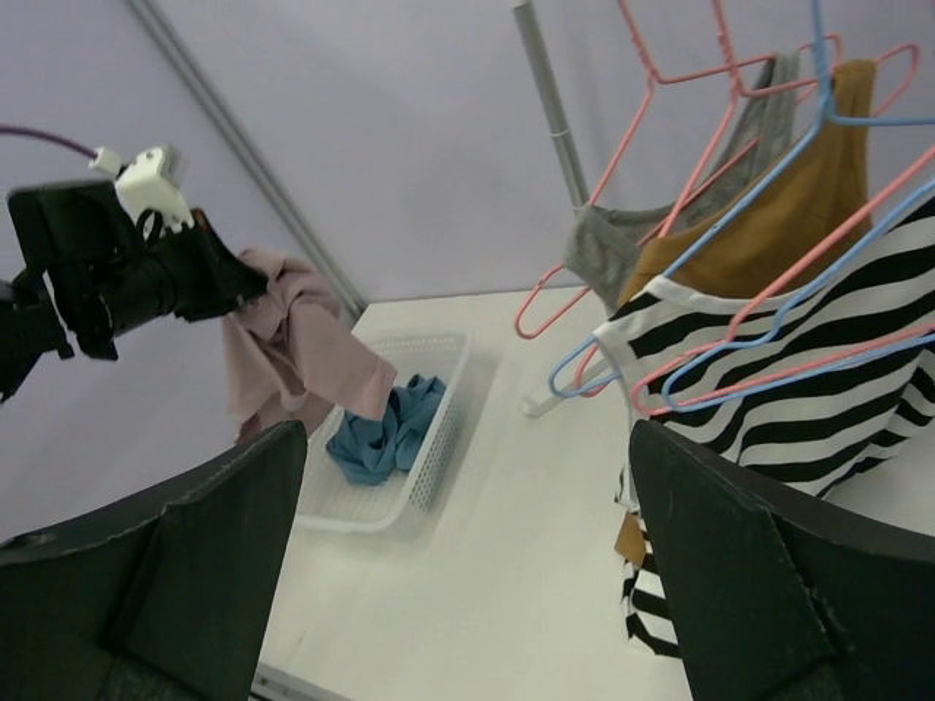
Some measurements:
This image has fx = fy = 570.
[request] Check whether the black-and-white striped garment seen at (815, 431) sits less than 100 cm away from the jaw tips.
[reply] Yes
